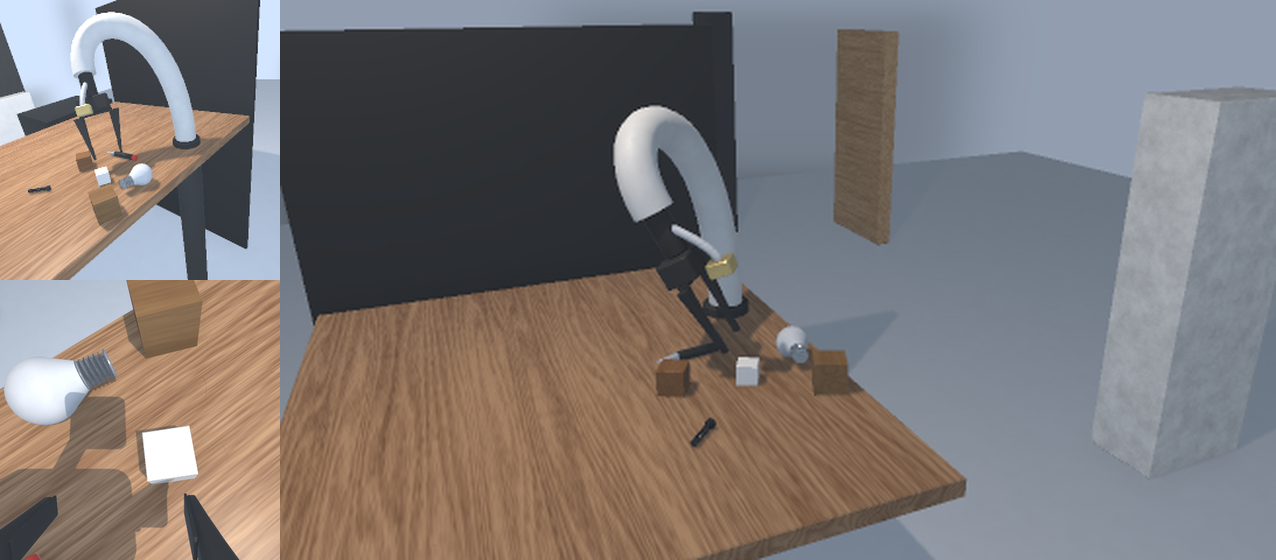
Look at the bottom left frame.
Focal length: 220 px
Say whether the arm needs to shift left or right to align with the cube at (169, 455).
Right.

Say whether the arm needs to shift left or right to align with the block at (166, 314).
Right.

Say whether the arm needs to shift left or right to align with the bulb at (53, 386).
Left.

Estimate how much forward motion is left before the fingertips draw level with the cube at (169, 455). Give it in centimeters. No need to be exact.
3 centimeters.

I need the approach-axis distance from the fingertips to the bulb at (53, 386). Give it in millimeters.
49 millimeters.

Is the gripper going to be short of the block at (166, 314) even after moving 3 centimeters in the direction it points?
Yes.

